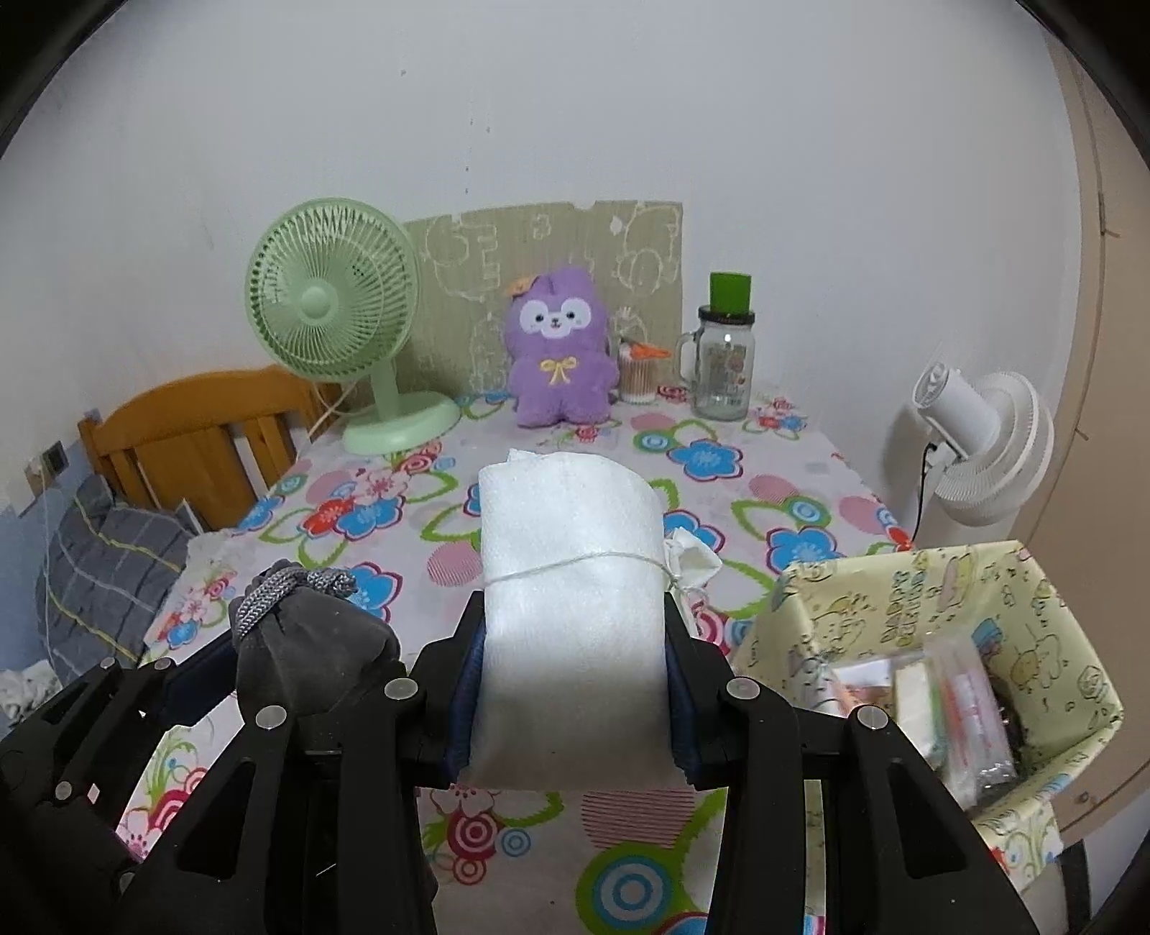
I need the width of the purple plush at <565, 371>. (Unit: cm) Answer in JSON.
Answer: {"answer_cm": 12.7}
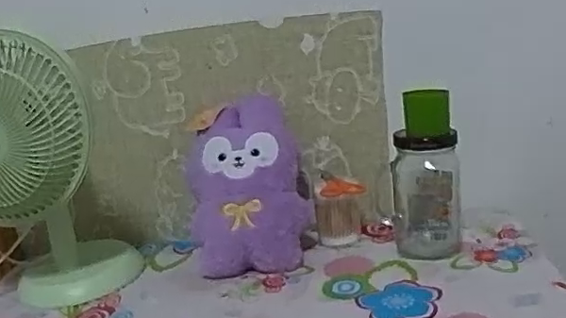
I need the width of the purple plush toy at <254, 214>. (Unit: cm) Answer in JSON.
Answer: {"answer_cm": 12.5}
